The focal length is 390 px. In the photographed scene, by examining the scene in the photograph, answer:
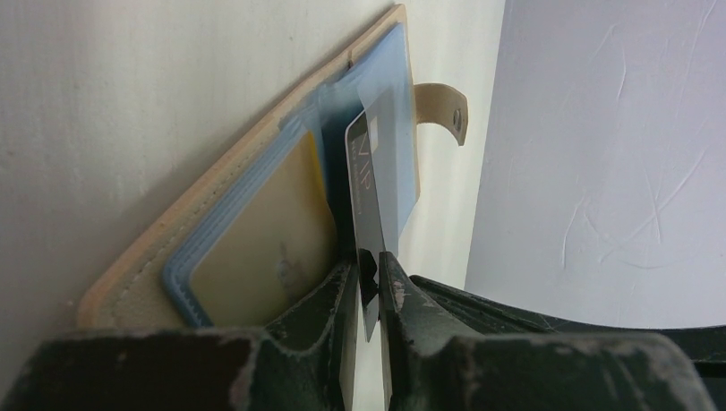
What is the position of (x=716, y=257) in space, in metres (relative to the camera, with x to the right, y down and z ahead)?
(0.456, 0.067, 0.483)

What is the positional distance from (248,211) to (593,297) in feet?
1.992

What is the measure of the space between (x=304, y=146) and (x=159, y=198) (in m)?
0.045

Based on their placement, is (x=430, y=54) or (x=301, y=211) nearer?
(x=301, y=211)

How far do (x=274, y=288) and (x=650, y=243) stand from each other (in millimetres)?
582

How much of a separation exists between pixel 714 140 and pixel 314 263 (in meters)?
0.574

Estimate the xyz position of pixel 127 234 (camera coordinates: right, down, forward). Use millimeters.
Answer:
(-41, 5, 68)

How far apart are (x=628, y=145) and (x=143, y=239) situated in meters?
0.593

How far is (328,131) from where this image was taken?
0.394ft

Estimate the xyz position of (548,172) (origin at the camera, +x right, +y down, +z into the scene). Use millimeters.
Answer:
(269, -48, 553)

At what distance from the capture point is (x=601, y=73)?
0.505 metres

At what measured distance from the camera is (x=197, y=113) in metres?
0.078

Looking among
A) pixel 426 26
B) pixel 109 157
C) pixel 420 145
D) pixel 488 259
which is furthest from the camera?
pixel 488 259

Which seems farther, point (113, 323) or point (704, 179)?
point (704, 179)

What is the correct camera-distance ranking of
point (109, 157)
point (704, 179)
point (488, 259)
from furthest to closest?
point (488, 259)
point (704, 179)
point (109, 157)

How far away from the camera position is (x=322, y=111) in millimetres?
116

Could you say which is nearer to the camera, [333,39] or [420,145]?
[333,39]

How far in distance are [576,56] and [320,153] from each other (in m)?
0.530

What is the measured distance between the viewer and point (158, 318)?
0.238 feet

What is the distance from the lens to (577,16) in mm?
505

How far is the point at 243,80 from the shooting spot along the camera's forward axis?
3.48 inches

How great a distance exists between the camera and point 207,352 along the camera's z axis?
0.105 ft

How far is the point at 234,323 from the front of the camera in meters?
0.092
